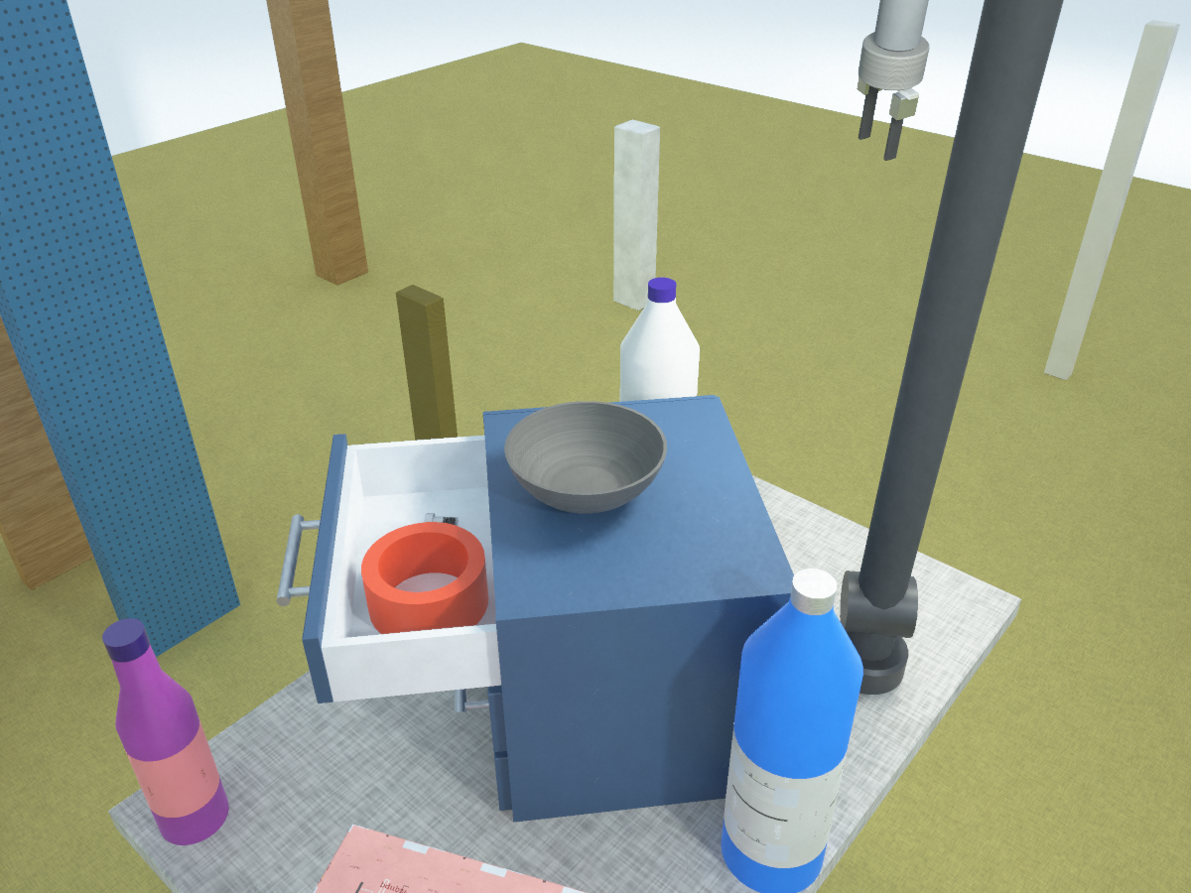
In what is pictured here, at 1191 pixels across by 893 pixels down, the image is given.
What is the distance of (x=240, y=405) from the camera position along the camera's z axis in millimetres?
3053

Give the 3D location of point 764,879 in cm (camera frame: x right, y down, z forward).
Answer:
(13.9, 35.6, 83.0)

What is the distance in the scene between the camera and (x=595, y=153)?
4868mm

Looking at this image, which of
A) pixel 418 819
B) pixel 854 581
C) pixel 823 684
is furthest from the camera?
pixel 854 581

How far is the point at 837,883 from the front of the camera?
5.819 feet

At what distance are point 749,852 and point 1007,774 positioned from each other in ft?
4.448

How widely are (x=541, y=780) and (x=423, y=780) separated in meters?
0.132

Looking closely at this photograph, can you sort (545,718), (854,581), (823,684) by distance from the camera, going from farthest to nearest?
(854,581), (545,718), (823,684)

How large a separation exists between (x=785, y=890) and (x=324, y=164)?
123.96 inches

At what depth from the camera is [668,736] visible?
0.857m

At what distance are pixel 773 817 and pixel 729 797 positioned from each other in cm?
4.9

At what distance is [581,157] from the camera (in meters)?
4.823

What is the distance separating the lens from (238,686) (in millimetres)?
2151

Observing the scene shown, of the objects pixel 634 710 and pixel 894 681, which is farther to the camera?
pixel 894 681

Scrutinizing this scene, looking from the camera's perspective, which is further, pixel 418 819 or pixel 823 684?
pixel 418 819

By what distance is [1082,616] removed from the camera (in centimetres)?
230.4

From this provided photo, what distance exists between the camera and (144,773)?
0.825m

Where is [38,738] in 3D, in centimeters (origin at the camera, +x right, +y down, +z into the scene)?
(-112.6, 59.1, 204.1)

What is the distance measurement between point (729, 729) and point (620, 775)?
0.104 m

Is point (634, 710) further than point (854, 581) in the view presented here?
No

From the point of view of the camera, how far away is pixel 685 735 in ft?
2.817

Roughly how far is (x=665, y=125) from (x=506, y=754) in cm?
476.9

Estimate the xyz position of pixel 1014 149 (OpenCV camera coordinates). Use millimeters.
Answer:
(279, -198, 672)
